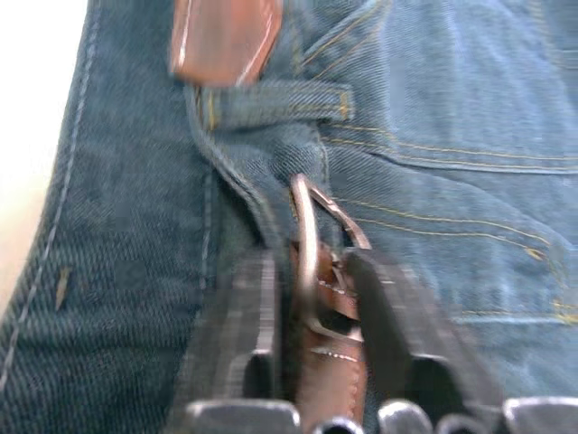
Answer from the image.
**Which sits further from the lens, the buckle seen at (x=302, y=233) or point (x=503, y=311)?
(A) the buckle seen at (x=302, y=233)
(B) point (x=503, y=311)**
(B) point (x=503, y=311)

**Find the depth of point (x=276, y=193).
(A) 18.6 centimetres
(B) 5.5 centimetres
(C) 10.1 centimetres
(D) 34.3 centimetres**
(C) 10.1 centimetres

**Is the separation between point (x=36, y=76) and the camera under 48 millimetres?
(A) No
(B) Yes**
(A) No

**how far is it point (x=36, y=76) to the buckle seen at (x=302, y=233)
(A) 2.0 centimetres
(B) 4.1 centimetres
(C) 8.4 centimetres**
(C) 8.4 centimetres

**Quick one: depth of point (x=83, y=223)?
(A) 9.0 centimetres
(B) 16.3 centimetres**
(A) 9.0 centimetres

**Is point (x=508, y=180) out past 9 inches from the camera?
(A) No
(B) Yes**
(A) No

